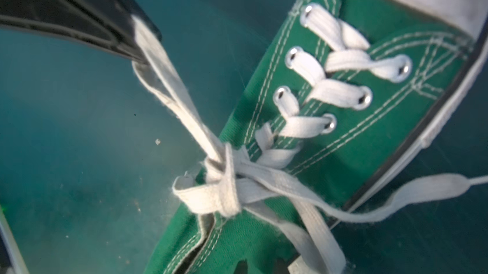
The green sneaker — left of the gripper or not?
Nope

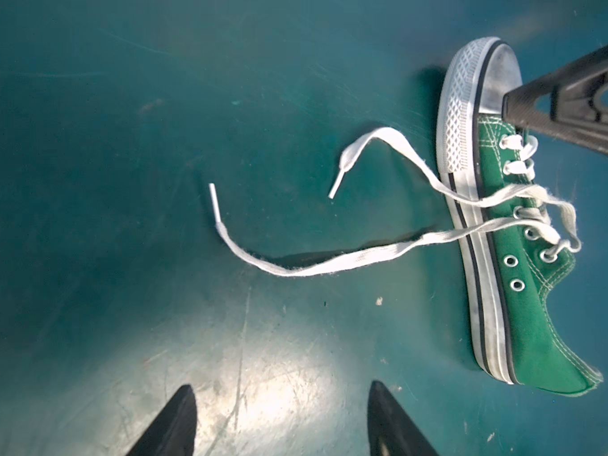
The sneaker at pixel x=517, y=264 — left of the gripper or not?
Nope

